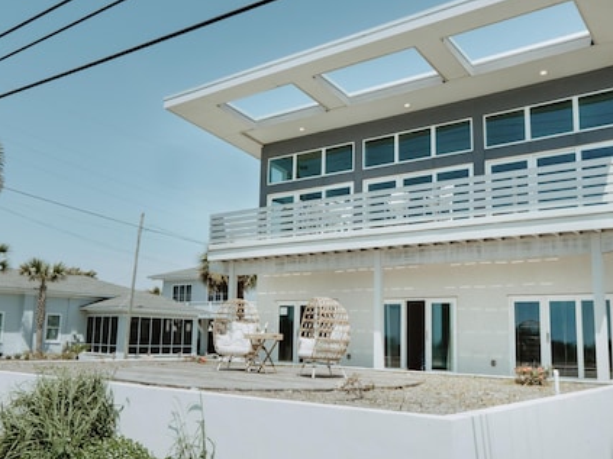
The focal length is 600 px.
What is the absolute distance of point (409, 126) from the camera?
17555 millimetres

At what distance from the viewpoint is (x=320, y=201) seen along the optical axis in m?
17.1

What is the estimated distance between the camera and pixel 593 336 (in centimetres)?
1372

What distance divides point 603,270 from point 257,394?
900 centimetres

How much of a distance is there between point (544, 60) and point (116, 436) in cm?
1222

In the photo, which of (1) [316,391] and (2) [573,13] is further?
(2) [573,13]

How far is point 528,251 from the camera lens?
13.9 metres

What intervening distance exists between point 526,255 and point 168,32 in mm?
9700

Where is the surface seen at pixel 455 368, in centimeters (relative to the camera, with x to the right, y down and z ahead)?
(386, 360, 1561)

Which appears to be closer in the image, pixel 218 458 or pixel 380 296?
pixel 218 458

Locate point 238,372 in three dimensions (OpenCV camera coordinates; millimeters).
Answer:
(-1401, 2959, 12404)

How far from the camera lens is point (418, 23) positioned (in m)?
13.3

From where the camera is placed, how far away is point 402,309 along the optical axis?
1678 cm

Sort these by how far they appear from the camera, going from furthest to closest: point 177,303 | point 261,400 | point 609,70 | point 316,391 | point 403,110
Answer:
point 177,303 → point 403,110 → point 609,70 → point 316,391 → point 261,400

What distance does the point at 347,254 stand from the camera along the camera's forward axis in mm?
16678

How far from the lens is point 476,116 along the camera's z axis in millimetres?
16338

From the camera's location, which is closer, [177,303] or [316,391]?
[316,391]

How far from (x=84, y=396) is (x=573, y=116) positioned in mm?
12675

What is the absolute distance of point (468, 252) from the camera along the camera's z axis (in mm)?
14662

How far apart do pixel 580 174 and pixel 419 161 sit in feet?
16.6

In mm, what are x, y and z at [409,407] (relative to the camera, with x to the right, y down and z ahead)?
(1269, 2197, 7433)

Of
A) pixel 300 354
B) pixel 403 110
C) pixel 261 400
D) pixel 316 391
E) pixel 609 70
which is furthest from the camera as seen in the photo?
pixel 403 110

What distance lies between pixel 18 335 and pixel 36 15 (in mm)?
28854
